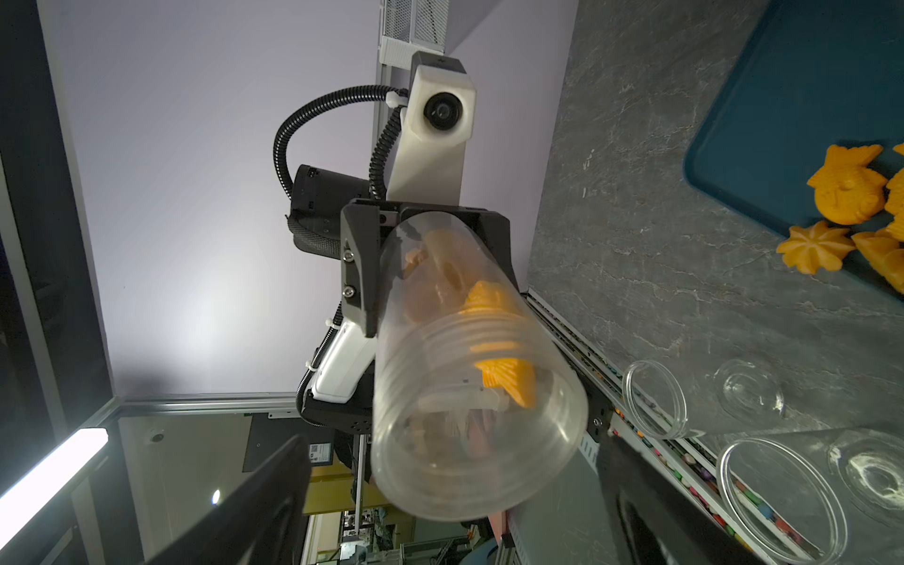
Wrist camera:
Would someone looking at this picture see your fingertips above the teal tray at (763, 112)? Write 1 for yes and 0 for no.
0

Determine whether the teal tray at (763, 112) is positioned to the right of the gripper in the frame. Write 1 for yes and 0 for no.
1

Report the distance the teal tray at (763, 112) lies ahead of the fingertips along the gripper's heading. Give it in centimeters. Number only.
28.7

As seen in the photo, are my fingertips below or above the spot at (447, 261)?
below

